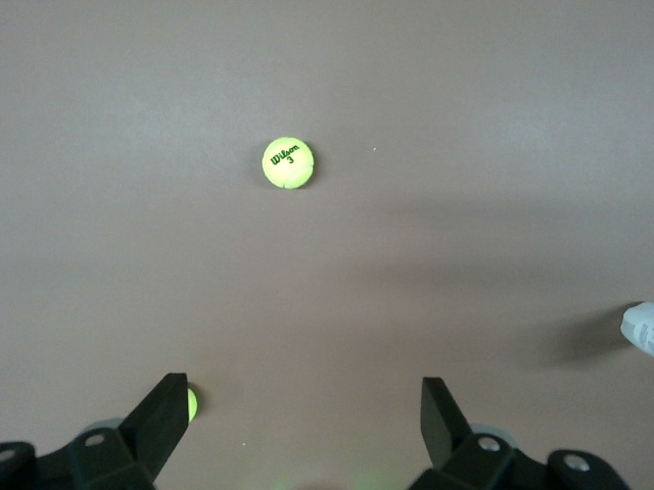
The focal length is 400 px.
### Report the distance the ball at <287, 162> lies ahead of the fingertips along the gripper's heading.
36.0 cm

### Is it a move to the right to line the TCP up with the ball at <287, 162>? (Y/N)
N

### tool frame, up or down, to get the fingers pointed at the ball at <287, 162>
up

